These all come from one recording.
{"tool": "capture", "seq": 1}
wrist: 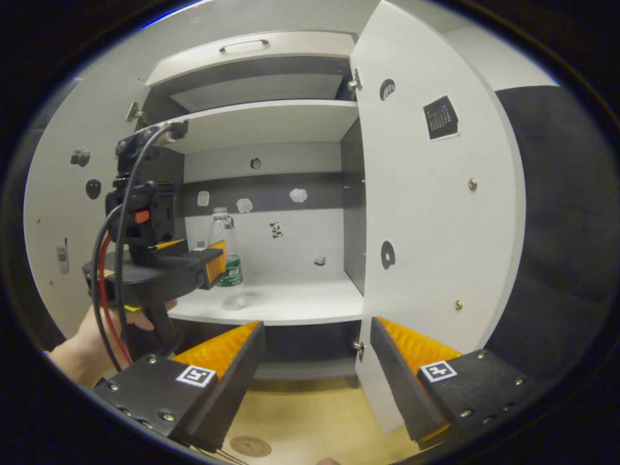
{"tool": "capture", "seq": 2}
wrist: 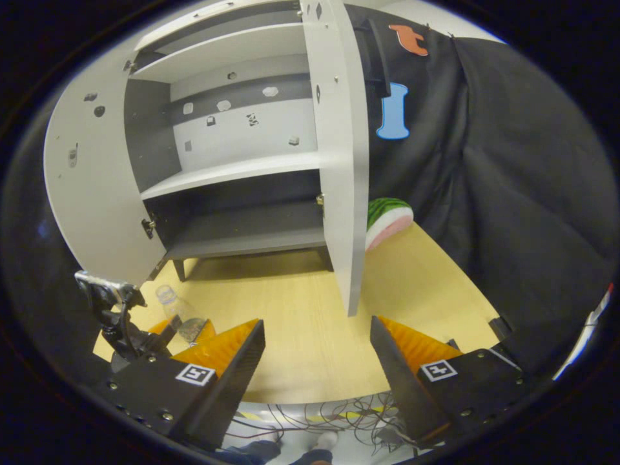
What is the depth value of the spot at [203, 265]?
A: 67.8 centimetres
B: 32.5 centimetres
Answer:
A
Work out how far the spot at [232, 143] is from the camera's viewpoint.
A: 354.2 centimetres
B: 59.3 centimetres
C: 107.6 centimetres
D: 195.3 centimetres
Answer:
B
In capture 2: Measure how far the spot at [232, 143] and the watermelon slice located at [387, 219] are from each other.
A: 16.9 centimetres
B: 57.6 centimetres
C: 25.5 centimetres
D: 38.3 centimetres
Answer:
B
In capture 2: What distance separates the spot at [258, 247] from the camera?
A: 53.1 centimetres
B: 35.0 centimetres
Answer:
A
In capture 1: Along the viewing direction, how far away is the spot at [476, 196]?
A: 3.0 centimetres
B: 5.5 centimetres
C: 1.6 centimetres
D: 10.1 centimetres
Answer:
D
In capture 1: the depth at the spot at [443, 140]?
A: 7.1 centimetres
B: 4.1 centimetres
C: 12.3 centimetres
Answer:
C
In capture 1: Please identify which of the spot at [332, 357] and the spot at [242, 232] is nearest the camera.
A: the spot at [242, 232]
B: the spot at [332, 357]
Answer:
B
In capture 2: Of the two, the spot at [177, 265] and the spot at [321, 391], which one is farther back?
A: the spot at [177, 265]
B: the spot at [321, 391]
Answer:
A
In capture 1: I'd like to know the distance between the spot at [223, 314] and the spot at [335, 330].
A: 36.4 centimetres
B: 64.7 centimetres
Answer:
A
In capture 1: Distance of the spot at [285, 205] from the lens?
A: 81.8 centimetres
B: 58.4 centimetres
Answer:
B
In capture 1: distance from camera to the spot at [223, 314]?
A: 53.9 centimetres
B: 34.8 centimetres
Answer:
B
